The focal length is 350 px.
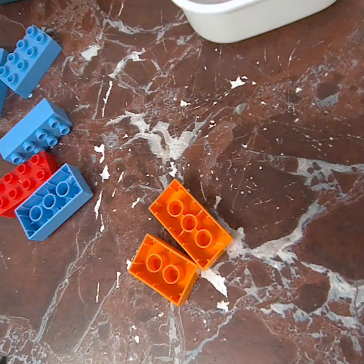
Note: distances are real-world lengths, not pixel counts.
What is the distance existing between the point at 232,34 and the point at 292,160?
0.362 feet

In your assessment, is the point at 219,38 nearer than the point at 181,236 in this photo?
No

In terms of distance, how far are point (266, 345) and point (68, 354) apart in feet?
0.543

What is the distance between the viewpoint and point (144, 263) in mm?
287

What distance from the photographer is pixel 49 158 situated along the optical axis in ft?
1.101

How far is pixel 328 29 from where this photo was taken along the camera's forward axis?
299mm

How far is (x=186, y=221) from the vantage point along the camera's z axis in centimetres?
28.0

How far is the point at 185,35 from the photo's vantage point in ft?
1.101

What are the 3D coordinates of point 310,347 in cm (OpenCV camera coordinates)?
(9.1, 11.0, 25.7)

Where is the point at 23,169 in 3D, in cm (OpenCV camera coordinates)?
(-14.9, -1.1, 33.0)

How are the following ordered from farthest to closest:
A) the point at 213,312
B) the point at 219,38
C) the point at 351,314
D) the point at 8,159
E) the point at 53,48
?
the point at 53,48, the point at 8,159, the point at 219,38, the point at 213,312, the point at 351,314

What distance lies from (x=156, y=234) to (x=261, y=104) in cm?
13.7

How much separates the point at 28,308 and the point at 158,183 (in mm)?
160

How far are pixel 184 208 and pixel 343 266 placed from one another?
123 millimetres

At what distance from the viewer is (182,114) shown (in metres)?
0.320

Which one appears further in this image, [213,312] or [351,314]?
[213,312]

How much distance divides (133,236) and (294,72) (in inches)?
7.46

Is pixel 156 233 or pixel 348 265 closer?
pixel 348 265

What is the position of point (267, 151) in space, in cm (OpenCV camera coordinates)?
(6.9, -2.4, 29.3)

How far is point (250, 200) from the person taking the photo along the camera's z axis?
28.8 centimetres

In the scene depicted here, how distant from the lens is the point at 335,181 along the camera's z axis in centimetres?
27.4

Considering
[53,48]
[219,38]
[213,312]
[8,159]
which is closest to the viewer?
[213,312]

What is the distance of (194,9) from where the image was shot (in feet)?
0.863
